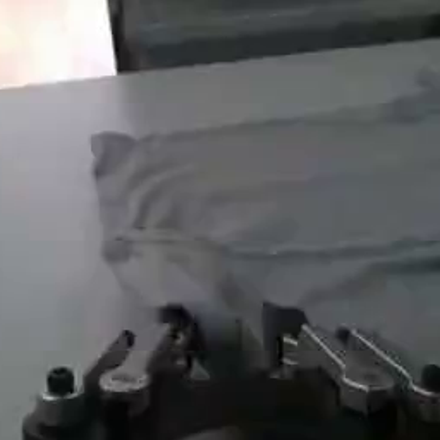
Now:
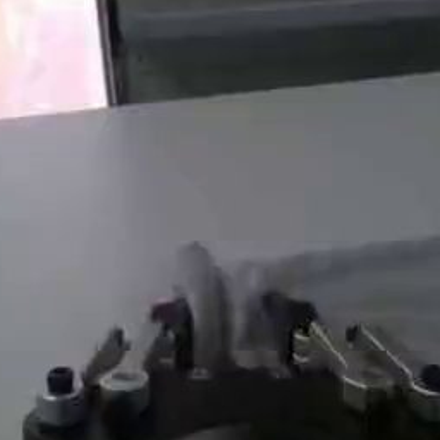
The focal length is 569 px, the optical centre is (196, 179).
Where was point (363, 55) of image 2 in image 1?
hidden
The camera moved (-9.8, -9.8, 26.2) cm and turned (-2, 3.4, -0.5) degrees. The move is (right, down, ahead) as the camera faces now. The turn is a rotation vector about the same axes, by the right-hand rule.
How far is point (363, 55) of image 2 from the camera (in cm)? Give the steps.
In image 1: hidden, so can't triangulate
Estimated depth ≈ 141.5 cm
